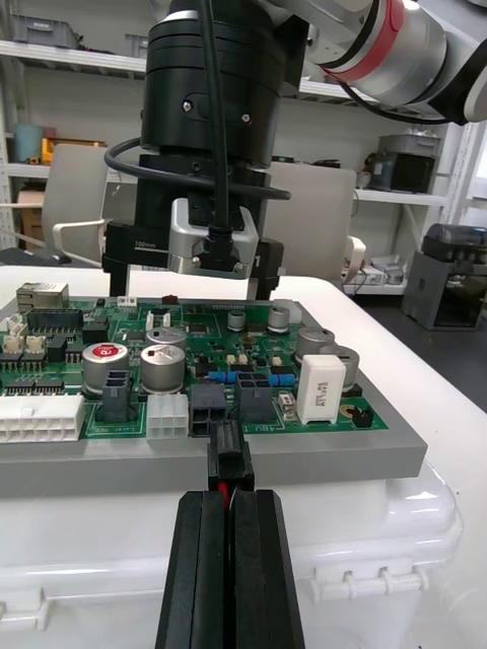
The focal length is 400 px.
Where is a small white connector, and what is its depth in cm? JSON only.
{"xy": [60, 418], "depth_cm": 13.1}
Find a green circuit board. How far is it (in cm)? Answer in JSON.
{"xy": [208, 337], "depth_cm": 21.4}
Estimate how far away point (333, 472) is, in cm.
13.9
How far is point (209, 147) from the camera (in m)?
0.220
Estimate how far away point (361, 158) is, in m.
3.053
